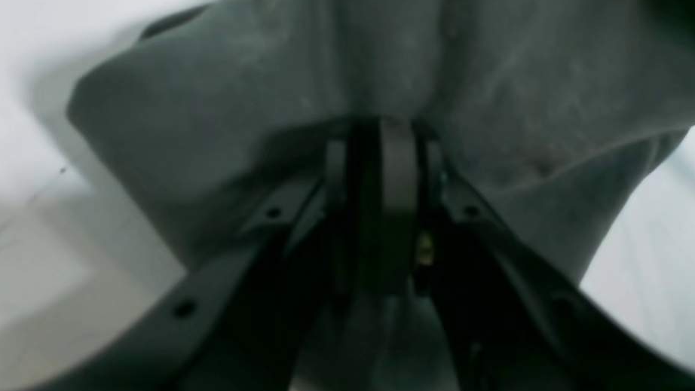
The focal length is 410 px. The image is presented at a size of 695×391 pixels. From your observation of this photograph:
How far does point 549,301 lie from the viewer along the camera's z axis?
0.062 m

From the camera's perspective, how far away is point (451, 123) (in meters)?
0.117

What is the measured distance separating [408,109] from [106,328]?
3.70 inches

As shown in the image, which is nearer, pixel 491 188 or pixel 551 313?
pixel 551 313

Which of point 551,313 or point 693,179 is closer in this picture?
point 551,313

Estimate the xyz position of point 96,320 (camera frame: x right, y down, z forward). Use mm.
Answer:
(-59, 30, 104)

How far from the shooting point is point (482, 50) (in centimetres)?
11.5

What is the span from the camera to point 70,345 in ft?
0.336

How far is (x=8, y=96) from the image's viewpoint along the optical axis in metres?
0.095

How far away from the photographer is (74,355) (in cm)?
10.3

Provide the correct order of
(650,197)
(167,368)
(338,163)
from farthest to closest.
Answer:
(650,197)
(338,163)
(167,368)

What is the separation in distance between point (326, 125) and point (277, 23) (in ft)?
0.092

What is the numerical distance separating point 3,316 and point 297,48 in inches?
3.57

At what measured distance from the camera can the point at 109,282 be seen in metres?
0.105

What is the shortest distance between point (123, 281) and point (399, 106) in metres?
0.083

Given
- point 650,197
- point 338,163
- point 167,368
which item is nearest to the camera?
point 167,368

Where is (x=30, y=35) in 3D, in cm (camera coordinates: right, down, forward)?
(-7.1, -3.6, 9.5)

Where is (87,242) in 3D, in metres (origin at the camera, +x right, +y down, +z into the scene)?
(-0.061, 0.011, 0.103)

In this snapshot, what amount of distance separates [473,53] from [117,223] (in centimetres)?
10.4

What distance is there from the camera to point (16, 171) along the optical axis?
9.7cm

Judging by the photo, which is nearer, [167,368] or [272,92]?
[167,368]

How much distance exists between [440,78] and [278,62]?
46 millimetres

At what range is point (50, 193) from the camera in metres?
0.100
